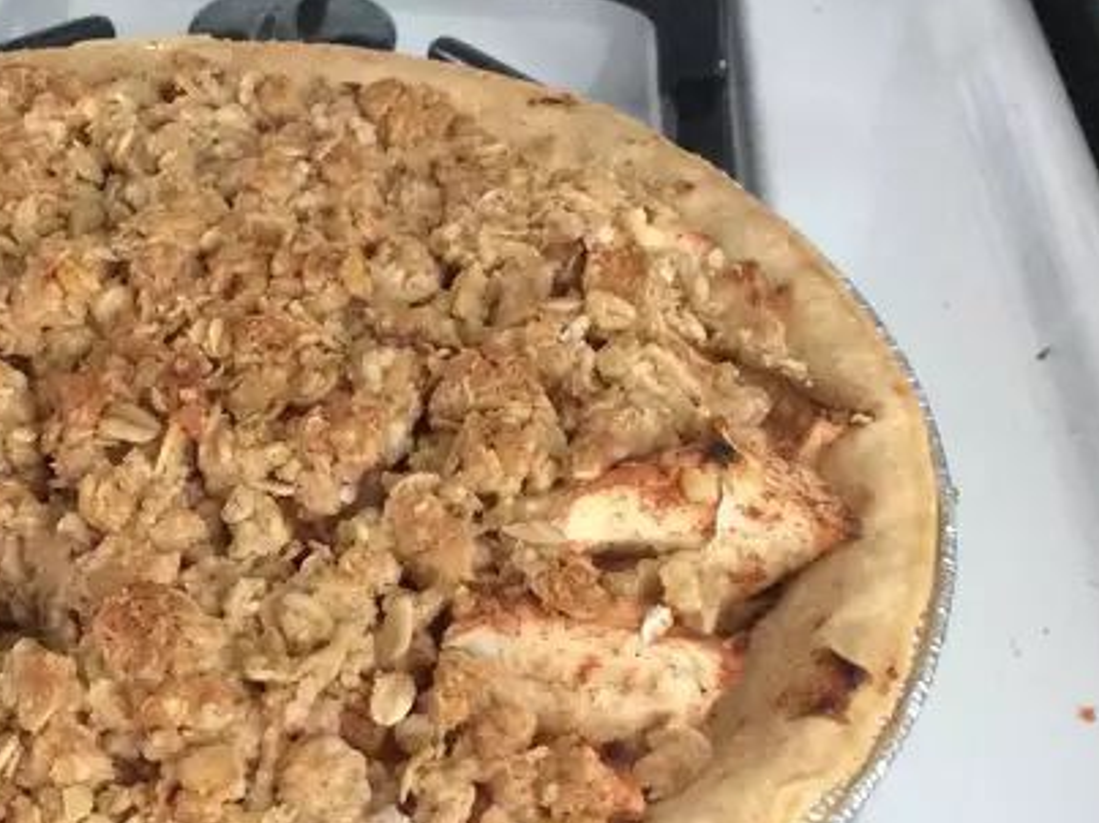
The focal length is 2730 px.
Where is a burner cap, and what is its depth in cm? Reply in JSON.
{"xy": [298, 17], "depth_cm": 63.2}
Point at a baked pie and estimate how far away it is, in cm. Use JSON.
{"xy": [140, 557], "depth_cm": 43.9}
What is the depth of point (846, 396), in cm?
47.0
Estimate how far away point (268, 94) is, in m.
0.526
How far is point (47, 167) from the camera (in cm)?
51.1
